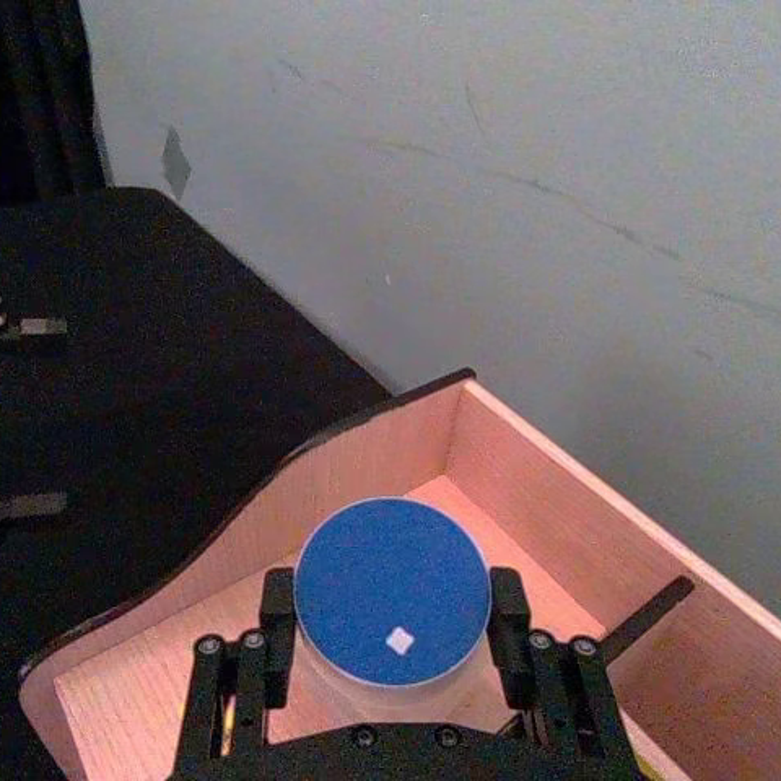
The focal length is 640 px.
1. Measure the width of the blue lid from the image.
4.6 cm
2. How far from the camera would you say the blue lid is?
15.5 cm
